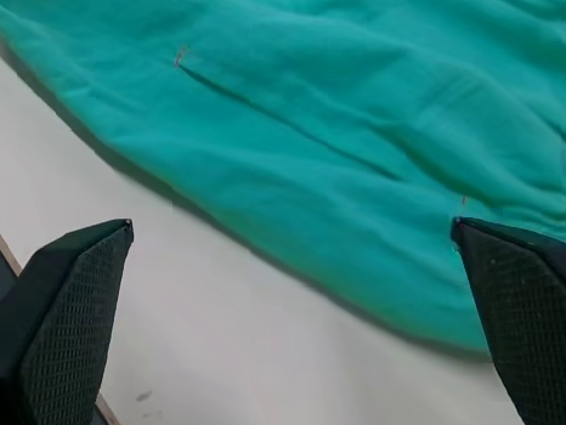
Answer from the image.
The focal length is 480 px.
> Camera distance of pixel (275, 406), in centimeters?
Around 16.3 cm.
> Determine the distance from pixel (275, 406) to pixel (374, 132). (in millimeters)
Around 127 mm.
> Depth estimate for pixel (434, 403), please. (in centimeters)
Around 17.2 cm.
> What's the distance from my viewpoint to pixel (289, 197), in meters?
Around 0.189 m.
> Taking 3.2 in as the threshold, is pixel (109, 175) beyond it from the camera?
Yes.
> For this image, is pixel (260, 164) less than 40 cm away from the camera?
Yes.
